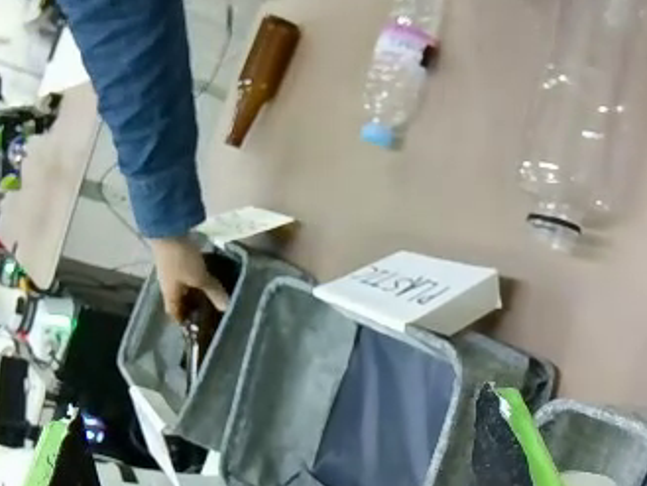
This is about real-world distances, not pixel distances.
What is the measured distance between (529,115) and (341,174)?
0.854ft

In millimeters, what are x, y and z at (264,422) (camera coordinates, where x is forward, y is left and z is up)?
(687, 57, -176)

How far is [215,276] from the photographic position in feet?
2.76

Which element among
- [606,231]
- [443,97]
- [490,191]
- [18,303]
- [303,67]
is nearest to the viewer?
[606,231]

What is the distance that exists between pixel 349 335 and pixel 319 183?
0.676 ft

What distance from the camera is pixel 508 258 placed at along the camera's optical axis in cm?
56.9

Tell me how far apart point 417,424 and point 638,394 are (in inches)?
8.09

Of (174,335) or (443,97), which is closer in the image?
(443,97)

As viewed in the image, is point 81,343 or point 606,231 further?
point 81,343

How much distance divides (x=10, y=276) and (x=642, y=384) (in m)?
1.95

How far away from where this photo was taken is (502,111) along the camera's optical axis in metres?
0.62

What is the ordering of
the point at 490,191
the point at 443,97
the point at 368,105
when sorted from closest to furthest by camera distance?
the point at 490,191
the point at 443,97
the point at 368,105

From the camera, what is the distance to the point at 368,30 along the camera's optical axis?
2.681ft

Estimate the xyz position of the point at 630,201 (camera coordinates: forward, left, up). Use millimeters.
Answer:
(487, -223, 30)

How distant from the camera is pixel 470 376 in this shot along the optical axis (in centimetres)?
44.6

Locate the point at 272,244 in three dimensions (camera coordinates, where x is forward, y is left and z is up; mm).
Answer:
(854, 61, -2)

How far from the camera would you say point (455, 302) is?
1.699 feet

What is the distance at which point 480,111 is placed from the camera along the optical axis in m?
0.64

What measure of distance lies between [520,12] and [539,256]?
239 millimetres

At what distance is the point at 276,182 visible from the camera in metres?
0.90

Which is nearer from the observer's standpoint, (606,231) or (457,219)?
(606,231)

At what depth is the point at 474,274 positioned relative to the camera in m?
0.54

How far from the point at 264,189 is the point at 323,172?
4.97 inches
